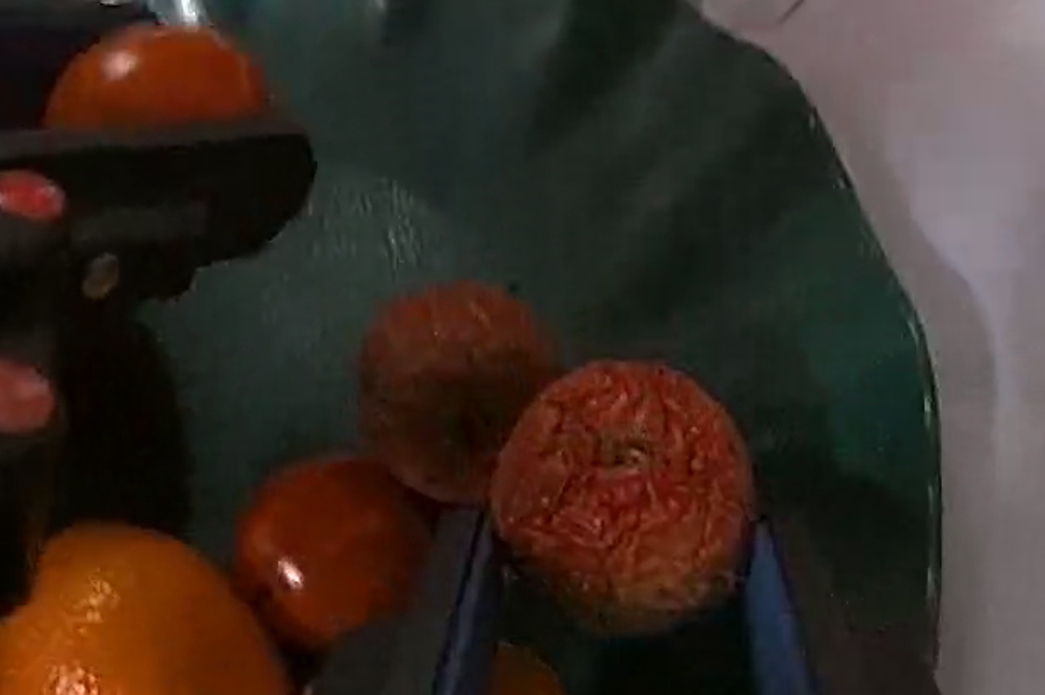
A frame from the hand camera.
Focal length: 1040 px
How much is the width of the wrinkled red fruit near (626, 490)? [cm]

3.2 centimeters

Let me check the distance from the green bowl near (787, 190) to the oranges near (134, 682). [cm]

11.2 centimeters

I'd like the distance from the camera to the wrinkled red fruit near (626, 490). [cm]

10.9 centimeters

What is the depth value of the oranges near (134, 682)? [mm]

107 millimeters

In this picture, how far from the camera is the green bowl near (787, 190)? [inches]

6.0 inches

